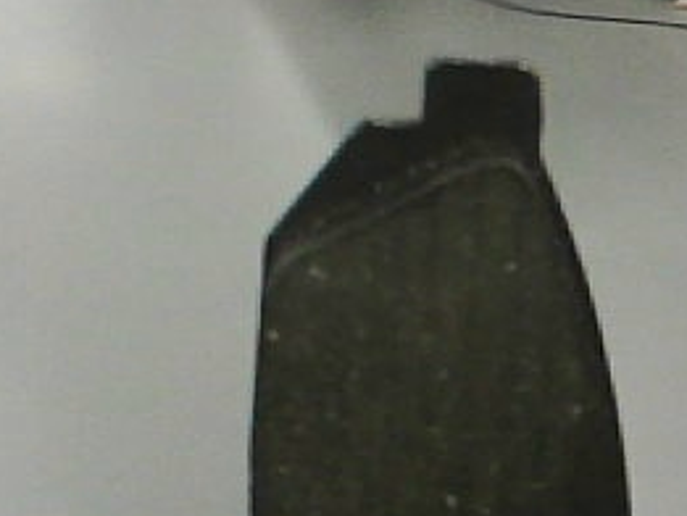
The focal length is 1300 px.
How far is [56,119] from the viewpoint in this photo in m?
2.690

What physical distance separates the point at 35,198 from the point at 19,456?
2.422ft

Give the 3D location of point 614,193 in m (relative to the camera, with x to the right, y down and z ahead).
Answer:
(0.465, -0.111, 2.216)

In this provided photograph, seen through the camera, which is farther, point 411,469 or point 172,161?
point 172,161

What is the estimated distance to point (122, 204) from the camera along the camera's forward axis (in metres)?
2.355

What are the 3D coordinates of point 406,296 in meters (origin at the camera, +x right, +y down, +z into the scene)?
(0.006, 0.004, 0.120)

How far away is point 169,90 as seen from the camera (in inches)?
108.27

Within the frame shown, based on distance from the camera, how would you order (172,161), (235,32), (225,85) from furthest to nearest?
1. (235,32)
2. (225,85)
3. (172,161)

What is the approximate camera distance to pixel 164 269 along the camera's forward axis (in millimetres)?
2150

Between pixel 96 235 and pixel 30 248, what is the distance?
0.359 feet

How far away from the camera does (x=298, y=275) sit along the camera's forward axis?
12.2 cm

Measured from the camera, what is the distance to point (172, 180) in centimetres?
241.4

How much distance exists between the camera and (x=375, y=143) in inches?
5.16

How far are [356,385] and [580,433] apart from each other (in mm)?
21

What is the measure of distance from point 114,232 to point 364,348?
7.189ft

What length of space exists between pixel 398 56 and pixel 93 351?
1113 mm

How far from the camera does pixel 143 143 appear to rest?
2.560 metres

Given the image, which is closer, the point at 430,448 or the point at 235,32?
the point at 430,448

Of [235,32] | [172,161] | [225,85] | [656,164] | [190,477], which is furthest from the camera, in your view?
[235,32]

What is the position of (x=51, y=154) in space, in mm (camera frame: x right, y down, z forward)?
(-555, -196, 2555)

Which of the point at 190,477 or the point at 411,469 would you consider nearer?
the point at 411,469

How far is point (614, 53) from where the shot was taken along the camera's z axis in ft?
8.851
